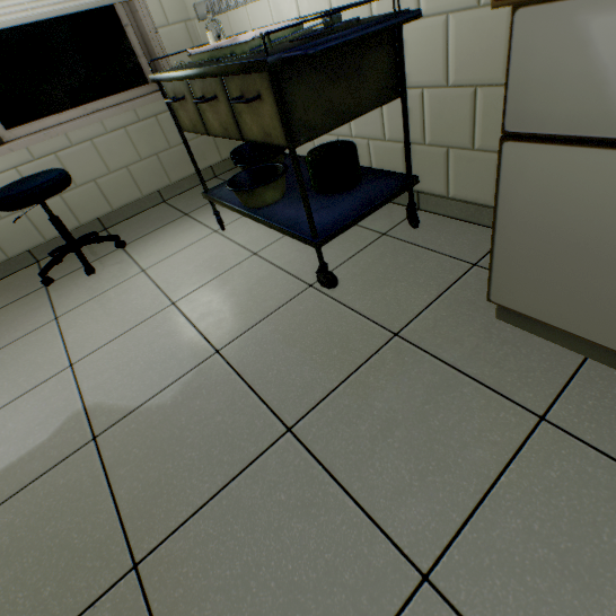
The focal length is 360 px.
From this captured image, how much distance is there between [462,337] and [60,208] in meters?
2.82

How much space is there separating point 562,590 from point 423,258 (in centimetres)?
117

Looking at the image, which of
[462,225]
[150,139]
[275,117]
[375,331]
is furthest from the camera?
[150,139]

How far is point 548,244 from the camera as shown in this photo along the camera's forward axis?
0.91 meters

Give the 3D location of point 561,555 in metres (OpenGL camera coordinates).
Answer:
(0.52, -0.51, -0.76)

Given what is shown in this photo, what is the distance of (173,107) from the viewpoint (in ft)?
5.97

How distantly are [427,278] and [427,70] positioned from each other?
2.88 ft

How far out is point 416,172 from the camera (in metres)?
1.81

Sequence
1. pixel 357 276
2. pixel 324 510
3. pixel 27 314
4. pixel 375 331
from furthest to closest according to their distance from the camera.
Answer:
pixel 27 314, pixel 357 276, pixel 375 331, pixel 324 510

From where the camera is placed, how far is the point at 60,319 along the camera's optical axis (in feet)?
6.44

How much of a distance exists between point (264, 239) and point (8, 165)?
1.79 meters

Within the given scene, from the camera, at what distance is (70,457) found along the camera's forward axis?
4.15ft

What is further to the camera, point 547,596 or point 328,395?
point 328,395

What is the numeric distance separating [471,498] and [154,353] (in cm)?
128

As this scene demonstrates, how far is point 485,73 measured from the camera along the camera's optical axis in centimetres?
130

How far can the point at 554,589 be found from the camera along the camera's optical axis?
73 cm

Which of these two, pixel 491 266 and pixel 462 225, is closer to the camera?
pixel 491 266

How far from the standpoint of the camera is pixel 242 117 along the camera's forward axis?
1352 millimetres

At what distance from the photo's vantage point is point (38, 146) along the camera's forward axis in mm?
2393

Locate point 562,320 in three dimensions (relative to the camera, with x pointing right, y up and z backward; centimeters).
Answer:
(72, -3, -101)

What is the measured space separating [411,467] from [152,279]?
1.69 meters

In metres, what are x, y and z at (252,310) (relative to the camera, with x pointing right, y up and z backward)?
(-0.25, -0.01, -1.62)

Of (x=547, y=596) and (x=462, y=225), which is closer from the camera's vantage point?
(x=547, y=596)
